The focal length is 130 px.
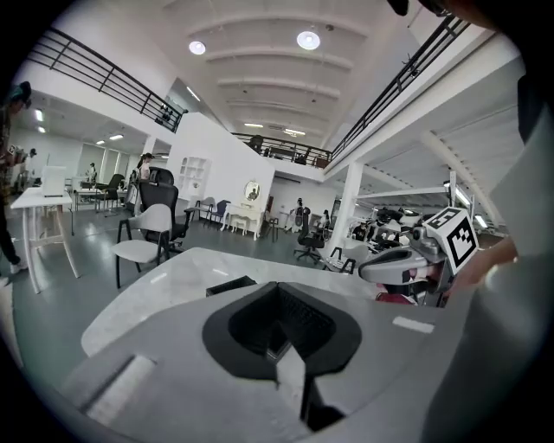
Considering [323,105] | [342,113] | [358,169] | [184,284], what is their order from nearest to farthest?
[184,284] → [358,169] → [342,113] → [323,105]

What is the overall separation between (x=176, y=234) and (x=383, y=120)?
10.548 ft

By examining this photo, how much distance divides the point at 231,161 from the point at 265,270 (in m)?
3.866

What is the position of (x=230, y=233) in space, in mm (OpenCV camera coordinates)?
(-1226, 392, 3408)

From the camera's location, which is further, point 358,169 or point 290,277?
point 358,169

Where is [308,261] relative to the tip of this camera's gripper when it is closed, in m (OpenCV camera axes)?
(0.716, 0.913, 2.696)

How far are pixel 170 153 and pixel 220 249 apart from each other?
4137mm

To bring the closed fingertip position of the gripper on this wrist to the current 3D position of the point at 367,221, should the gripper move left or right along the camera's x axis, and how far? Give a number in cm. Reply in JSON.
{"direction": "right", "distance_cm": 133.4}

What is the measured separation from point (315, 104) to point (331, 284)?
23.525ft

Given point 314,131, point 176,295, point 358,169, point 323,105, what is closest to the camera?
point 176,295

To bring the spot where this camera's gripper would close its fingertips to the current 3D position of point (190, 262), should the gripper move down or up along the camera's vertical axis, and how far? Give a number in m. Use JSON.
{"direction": "down", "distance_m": 0.133}

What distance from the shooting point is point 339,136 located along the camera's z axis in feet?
17.675

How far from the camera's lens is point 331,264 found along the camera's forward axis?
1.666m

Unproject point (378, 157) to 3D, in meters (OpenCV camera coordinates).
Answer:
(2.290, -1.362, 2.332)

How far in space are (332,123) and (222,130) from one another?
486.6 centimetres

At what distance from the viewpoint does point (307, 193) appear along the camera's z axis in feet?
17.461

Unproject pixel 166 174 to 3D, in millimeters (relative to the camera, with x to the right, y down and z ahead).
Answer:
(-1109, -450, 1061)

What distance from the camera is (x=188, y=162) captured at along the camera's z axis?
3.479 meters

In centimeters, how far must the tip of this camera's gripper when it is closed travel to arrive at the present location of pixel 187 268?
50.5

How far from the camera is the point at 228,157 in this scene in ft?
11.972

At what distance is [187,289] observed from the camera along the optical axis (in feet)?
1.113

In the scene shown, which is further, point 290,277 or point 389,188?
point 389,188

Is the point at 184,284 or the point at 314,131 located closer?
the point at 184,284

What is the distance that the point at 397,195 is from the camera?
4.253 ft

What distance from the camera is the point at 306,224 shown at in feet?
9.615

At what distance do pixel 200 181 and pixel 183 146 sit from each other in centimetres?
162.2

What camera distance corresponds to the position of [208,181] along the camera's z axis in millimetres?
3713
